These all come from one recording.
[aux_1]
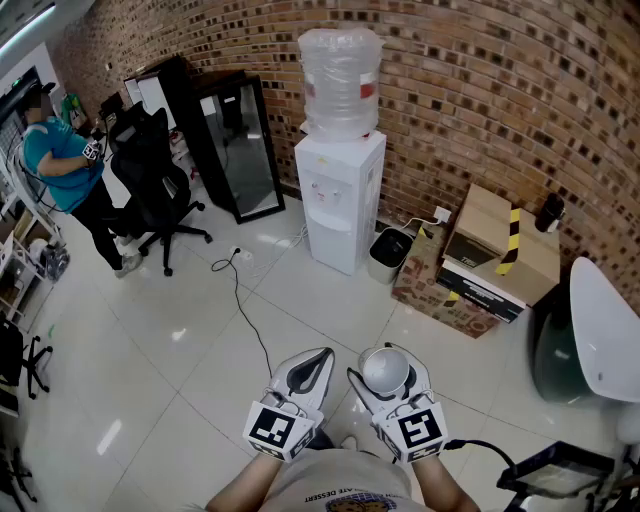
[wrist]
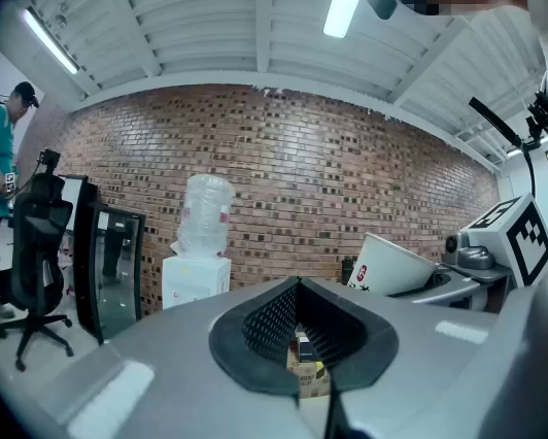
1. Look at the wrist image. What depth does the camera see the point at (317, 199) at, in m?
I'd say 1.136 m.
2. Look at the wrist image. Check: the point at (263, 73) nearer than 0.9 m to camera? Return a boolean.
false
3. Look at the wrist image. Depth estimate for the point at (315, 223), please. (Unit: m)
1.121 m or so.
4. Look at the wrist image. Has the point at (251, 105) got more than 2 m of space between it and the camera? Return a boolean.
false
